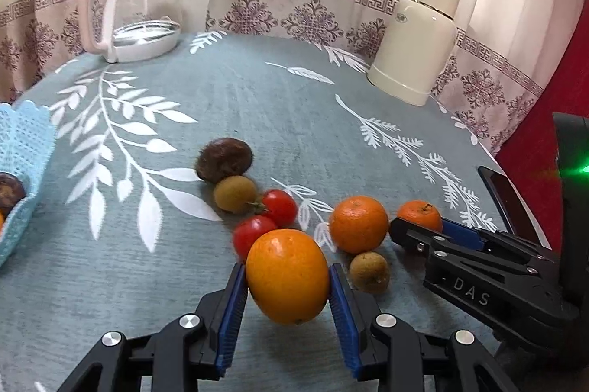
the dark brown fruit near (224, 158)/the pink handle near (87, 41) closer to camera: the dark brown fruit
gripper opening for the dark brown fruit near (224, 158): 27 mm
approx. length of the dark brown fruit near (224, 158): 42 mm
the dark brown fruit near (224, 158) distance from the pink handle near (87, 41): 356 mm
